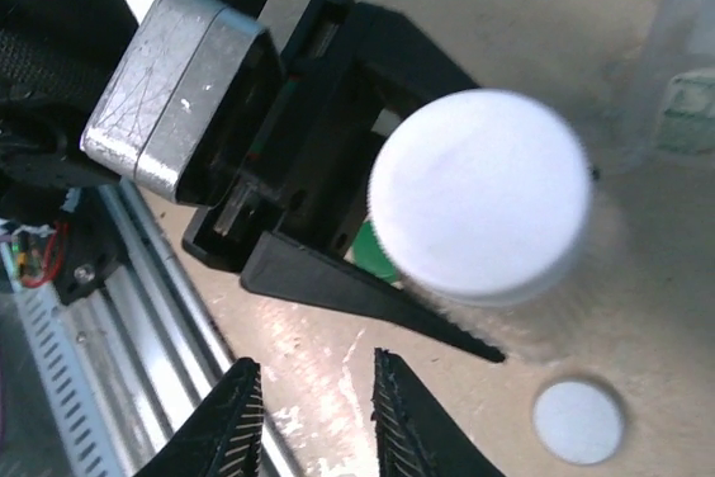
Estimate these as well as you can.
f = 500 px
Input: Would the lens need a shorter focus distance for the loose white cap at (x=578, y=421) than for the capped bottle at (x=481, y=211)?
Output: no
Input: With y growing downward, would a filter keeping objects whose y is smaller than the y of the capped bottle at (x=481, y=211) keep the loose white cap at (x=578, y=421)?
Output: no
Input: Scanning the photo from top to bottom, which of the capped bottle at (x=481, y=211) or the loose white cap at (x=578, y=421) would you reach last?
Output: the loose white cap
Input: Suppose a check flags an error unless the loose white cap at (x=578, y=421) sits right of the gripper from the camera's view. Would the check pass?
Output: yes
